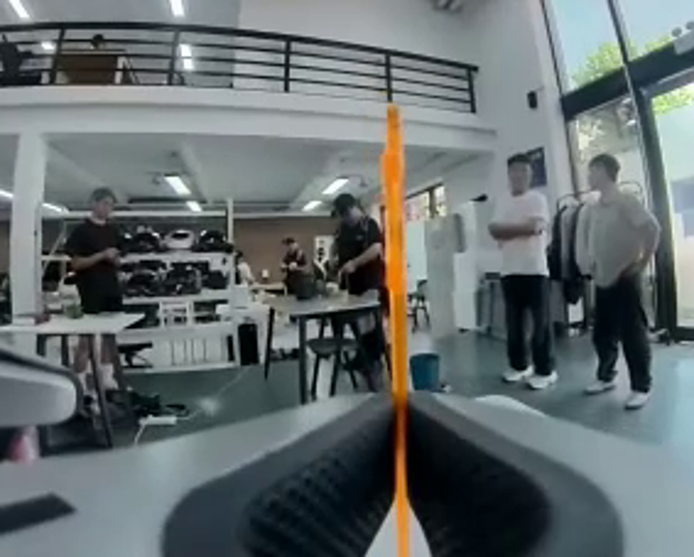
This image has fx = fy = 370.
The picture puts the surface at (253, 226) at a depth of 22.7 ft.
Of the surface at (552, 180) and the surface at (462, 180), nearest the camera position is the surface at (552, 180).
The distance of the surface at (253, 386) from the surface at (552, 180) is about 12.6 ft.
